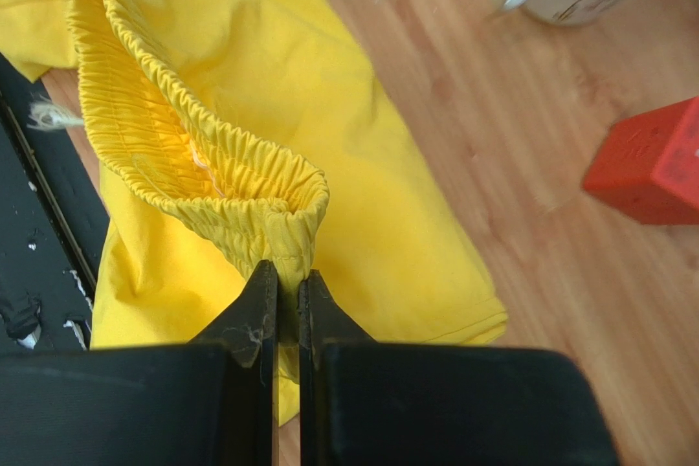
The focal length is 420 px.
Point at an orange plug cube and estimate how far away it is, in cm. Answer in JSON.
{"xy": [650, 177], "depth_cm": 24.7}
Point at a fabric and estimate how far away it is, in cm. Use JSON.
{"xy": [235, 102], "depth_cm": 27.0}
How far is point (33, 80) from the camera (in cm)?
31.0
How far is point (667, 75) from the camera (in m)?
0.31
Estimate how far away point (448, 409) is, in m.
0.03
